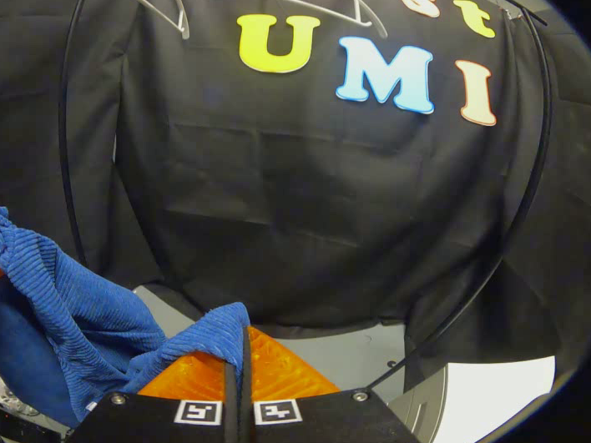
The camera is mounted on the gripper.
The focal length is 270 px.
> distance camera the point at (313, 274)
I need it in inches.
about 39.7 inches
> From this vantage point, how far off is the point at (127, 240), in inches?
about 40.2 inches
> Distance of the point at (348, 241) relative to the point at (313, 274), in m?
about 0.198 meters
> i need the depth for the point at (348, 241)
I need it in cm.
about 95.7 centimeters
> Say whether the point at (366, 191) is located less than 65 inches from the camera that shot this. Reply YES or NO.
YES
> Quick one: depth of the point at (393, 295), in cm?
about 107.1 centimeters
